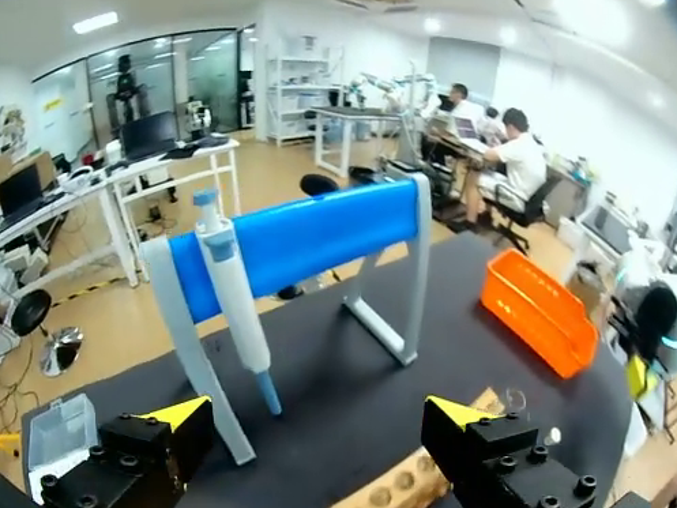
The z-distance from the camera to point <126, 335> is 1.227 meters.
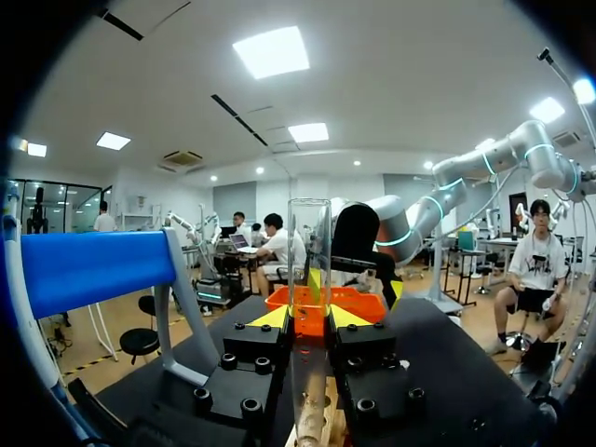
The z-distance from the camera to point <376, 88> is 1.769 meters.
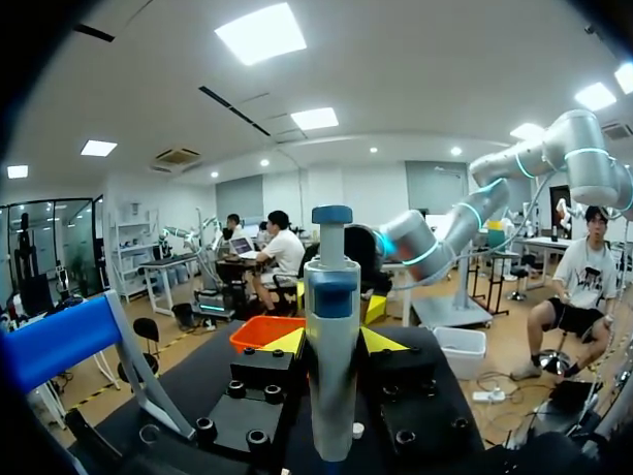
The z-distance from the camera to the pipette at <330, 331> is 0.088 meters.
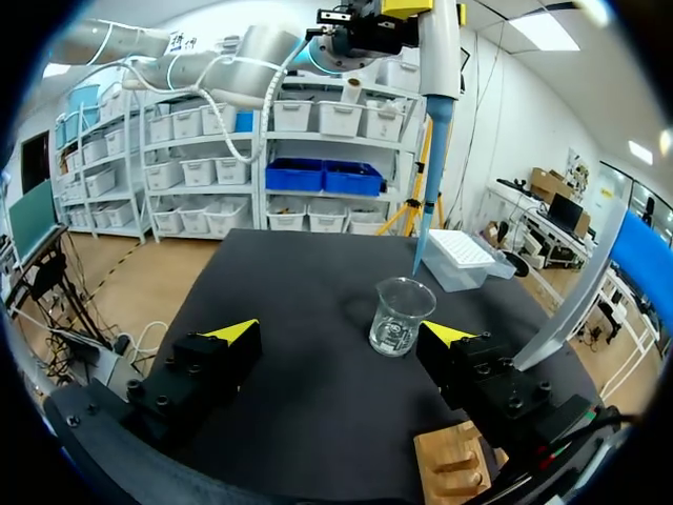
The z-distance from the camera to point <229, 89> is 0.248 meters.
